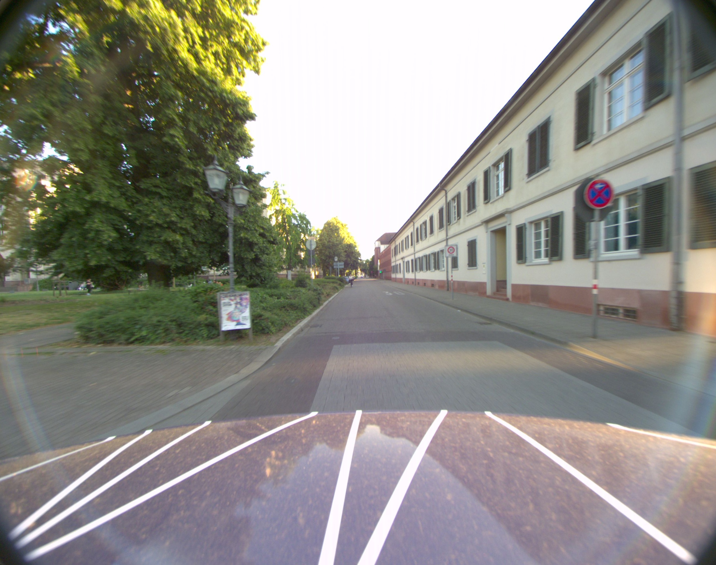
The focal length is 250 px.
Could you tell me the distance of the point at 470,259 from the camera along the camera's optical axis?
606 inches

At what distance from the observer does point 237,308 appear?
19.3ft

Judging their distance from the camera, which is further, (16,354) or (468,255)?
(468,255)

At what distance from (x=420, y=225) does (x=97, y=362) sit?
27.1 metres

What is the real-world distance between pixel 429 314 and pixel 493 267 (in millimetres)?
5139

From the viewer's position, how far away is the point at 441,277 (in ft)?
69.1

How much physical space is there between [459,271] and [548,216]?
27.4ft

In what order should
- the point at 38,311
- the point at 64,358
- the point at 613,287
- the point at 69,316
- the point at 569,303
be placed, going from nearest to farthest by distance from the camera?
the point at 64,358, the point at 613,287, the point at 569,303, the point at 69,316, the point at 38,311

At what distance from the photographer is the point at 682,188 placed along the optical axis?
203 inches

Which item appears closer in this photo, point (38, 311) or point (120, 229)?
point (120, 229)

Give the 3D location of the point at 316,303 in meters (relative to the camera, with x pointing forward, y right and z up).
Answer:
(12.35, -2.09, -0.90)

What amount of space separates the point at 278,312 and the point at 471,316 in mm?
7258

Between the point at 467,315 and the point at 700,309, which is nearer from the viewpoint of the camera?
the point at 700,309

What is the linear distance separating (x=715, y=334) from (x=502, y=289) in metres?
8.36

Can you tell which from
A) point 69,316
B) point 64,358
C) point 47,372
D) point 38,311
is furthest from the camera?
point 38,311

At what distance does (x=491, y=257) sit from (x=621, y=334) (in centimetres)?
776

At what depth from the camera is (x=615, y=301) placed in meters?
6.65

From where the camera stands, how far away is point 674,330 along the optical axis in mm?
5326

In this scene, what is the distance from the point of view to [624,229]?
21.4 ft

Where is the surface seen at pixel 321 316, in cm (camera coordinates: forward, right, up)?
(1129, -172, -137)

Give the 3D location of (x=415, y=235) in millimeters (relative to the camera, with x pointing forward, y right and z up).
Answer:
(30328, 6719, 6059)

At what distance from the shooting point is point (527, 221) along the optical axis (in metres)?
10.00

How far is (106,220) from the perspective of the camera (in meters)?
9.69
